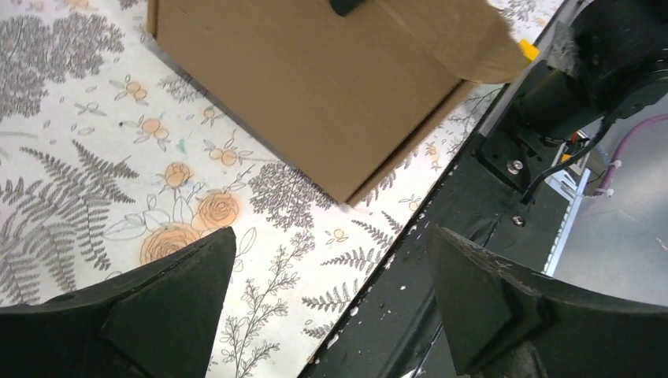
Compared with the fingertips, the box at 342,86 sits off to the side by 0.006 m right.
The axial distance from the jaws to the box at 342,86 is 0.096 m.
